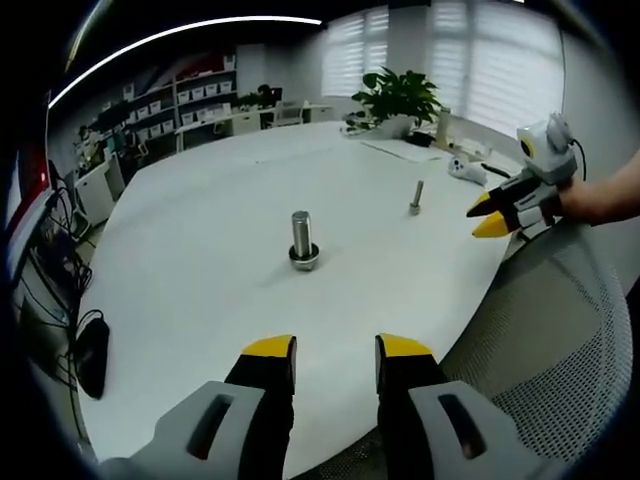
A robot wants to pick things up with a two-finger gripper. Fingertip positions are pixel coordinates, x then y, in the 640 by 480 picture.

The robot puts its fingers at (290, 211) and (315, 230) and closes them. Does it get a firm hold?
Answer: No

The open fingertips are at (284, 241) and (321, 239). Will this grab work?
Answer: Yes

